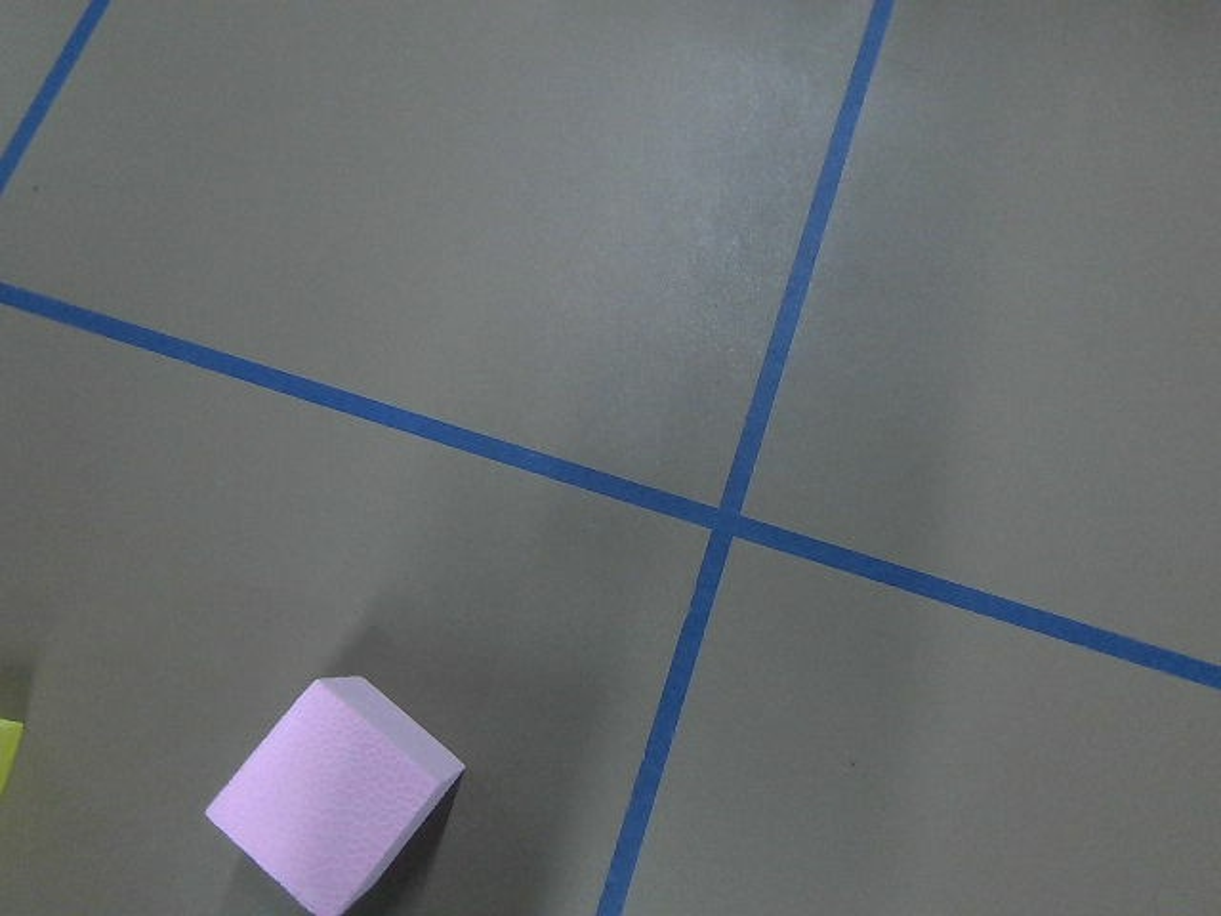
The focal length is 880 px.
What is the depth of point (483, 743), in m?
0.380
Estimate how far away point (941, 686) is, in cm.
38.6
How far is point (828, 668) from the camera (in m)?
0.388
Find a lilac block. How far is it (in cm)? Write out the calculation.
Pixel: (329, 800)
Endpoints: (268, 736), (399, 847)
Size in the image = sqrt((399 - 268)^2 + (847 - 736)^2) = 172 px
Physical size ≈ 6.2 cm
Depth = focal length * physical size / size in the image = 880 * 6.2 / 172 = 31.7 cm
